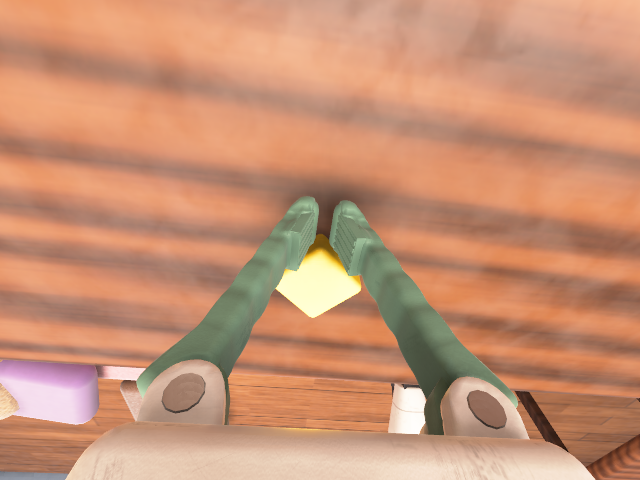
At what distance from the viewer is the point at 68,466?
91.90 inches

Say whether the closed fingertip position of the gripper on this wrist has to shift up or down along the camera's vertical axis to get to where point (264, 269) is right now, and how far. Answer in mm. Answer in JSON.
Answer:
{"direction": "down", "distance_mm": 25}

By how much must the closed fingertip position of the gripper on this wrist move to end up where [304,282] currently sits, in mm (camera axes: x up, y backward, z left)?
(-43, -12, 14)

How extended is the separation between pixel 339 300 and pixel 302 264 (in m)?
0.042

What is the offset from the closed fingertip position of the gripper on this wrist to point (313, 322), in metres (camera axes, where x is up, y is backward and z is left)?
(-0.089, -0.070, 0.009)

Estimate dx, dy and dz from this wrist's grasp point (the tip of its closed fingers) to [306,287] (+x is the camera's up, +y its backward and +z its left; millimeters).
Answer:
(-47, -14, 12)

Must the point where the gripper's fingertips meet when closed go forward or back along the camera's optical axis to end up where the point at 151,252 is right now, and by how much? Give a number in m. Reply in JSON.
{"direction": "forward", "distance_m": 0.027}

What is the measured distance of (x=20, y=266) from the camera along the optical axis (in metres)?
0.210

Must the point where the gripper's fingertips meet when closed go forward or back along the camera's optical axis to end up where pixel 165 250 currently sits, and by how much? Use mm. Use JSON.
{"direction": "forward", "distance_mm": 27}

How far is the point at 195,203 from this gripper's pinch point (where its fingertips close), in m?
0.089

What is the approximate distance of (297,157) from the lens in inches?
6.56

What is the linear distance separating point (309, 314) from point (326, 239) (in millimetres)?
61

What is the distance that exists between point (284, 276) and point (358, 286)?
0.176 ft

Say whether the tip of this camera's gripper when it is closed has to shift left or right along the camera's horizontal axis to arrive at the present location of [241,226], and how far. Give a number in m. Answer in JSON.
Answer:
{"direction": "left", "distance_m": 0.059}

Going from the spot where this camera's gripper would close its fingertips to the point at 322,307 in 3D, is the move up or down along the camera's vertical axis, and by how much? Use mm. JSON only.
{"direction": "down", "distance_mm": 64}

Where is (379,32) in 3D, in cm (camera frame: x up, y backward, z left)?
(10.4, -13.4, -3.0)

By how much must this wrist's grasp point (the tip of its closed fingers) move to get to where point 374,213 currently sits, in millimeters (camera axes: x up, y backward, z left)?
(6, -11, -36)

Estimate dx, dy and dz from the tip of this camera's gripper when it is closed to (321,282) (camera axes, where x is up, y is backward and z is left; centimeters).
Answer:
(-4.3, -1.2, 0.2)

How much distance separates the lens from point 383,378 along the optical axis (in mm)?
295

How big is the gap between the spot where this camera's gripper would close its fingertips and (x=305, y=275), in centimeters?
4.0
